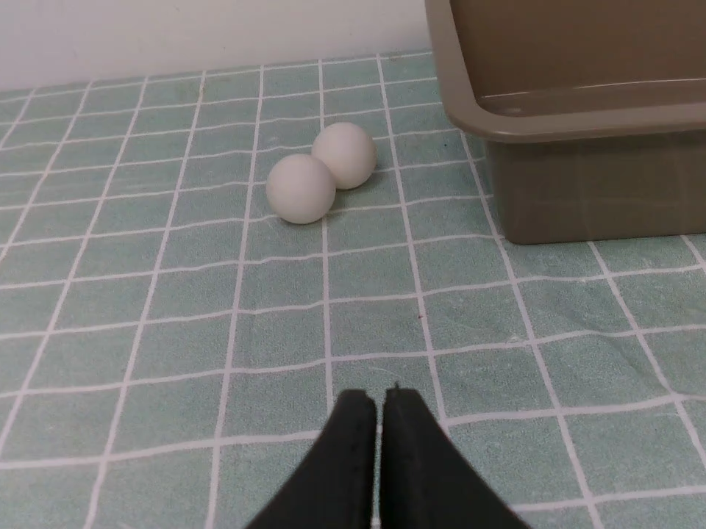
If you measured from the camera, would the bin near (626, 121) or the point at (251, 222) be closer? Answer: bin near (626, 121)
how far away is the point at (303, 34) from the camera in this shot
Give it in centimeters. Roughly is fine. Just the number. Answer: 55
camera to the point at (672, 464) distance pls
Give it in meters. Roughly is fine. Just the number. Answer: 0.26
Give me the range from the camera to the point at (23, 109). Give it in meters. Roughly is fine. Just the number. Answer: 0.53
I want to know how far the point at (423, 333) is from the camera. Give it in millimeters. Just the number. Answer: 319
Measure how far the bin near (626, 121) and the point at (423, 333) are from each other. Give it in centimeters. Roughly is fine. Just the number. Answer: 13
